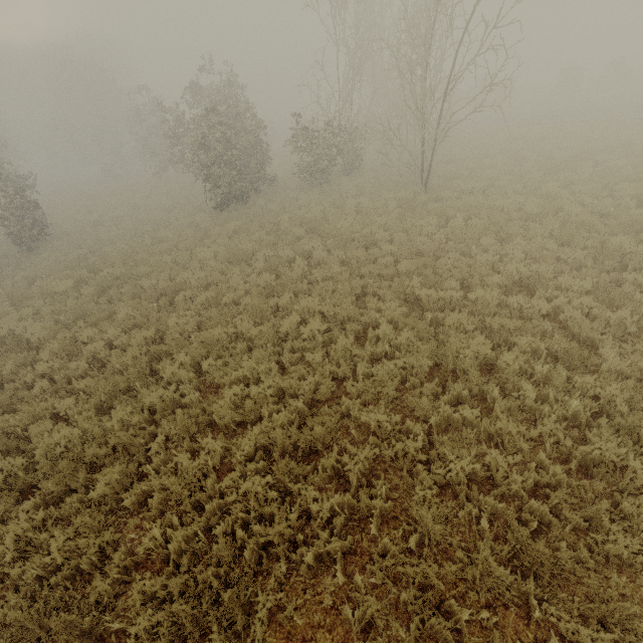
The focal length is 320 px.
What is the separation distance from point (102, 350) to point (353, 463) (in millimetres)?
7370

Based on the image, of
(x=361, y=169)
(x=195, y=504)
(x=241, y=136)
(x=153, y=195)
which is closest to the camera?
(x=195, y=504)

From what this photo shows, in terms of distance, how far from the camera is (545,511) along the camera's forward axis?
3967 millimetres

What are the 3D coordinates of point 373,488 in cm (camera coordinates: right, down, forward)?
(71, 231, 444)

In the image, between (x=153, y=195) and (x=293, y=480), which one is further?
(x=153, y=195)

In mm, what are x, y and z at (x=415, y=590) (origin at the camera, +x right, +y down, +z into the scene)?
(1019, 2914, 3486)

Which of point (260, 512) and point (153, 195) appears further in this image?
point (153, 195)

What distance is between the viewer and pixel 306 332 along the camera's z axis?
23.7 feet

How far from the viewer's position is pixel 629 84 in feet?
102

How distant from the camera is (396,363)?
6438mm

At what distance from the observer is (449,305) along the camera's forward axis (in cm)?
789

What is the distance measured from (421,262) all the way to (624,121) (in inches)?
817

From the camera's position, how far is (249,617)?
379 centimetres

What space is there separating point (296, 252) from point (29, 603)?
9.79 metres

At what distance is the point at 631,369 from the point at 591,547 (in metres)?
3.00

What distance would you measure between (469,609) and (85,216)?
29520 mm

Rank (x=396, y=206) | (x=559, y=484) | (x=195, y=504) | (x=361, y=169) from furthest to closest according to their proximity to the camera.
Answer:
(x=361, y=169) > (x=396, y=206) > (x=195, y=504) > (x=559, y=484)

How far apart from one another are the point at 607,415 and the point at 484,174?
1367cm

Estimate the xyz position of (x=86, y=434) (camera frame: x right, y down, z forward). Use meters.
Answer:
(-4.51, 2.18, 6.19)

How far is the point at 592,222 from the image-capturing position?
30.6 feet

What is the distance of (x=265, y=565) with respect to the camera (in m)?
4.05

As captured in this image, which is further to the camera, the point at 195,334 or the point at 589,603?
the point at 195,334

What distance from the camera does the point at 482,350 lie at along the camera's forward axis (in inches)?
247
